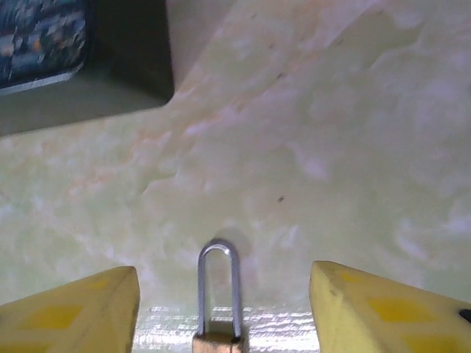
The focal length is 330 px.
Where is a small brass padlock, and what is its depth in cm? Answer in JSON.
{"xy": [226, 340], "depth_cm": 19.1}
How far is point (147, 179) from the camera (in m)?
0.21
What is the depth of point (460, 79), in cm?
16.7
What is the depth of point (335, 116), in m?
0.18
